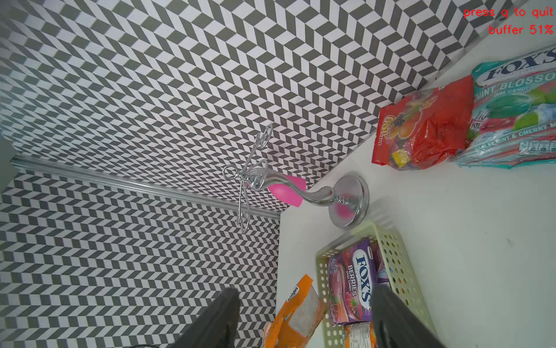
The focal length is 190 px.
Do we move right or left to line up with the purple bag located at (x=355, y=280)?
Right.
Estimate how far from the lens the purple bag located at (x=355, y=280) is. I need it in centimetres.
38.0 centimetres.
